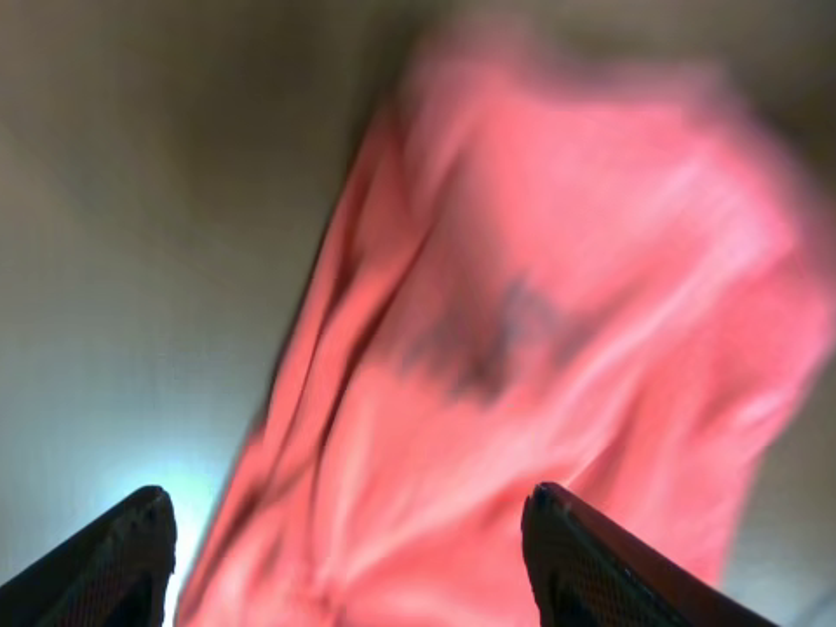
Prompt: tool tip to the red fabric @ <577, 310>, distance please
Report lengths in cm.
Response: The fingertips are 18.1 cm from the red fabric @ <577, 310>.

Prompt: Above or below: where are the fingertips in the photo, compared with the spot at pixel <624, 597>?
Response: In the photo, the fingertips are above the spot at pixel <624, 597>.

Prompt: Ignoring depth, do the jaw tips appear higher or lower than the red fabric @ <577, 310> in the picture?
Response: In the picture, the jaw tips appear lower than the red fabric @ <577, 310>.

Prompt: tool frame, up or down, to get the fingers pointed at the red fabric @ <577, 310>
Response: In the end effector's frame, pointing straight at the red fabric @ <577, 310> requires the gripper to move down.

